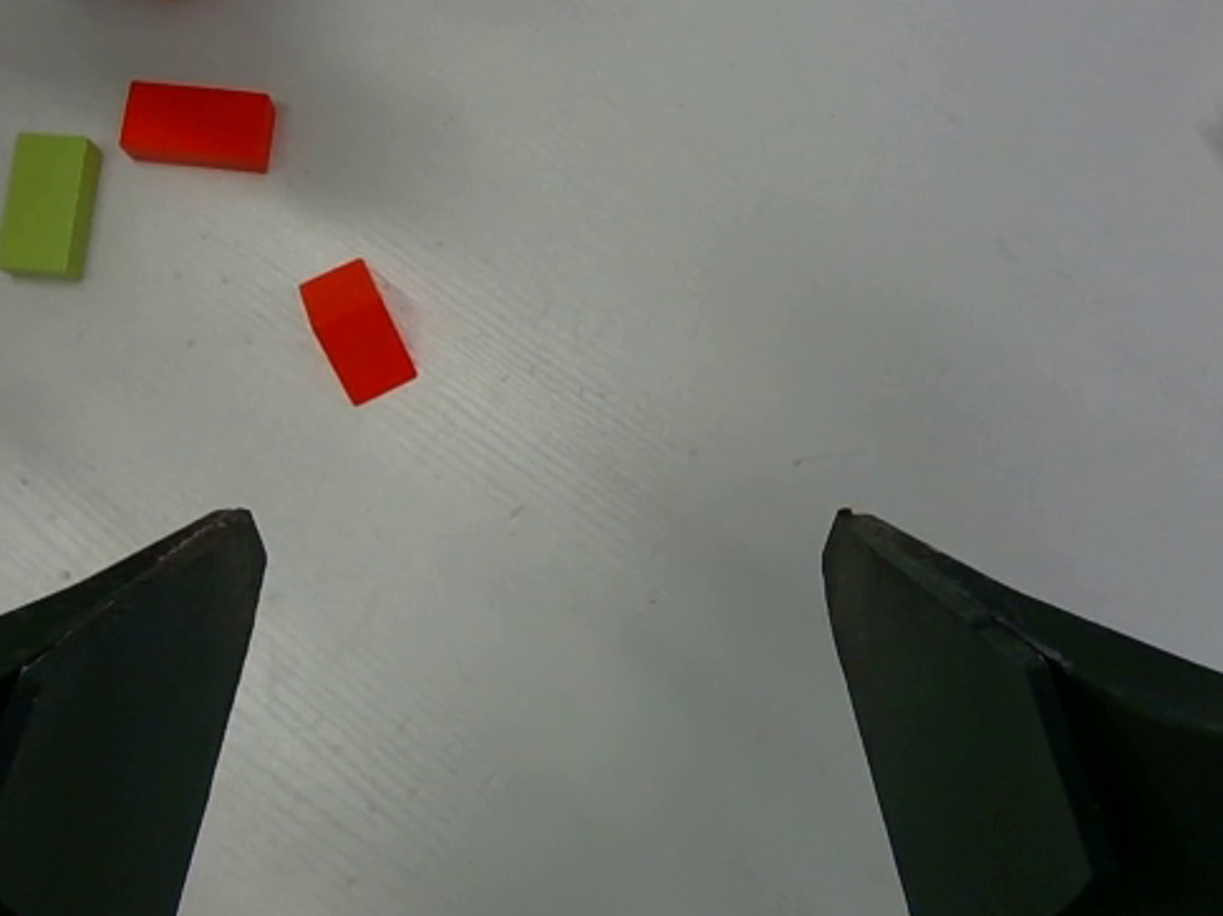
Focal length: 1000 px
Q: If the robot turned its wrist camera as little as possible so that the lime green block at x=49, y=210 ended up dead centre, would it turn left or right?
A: left
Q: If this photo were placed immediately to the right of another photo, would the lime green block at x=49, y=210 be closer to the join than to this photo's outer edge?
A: yes
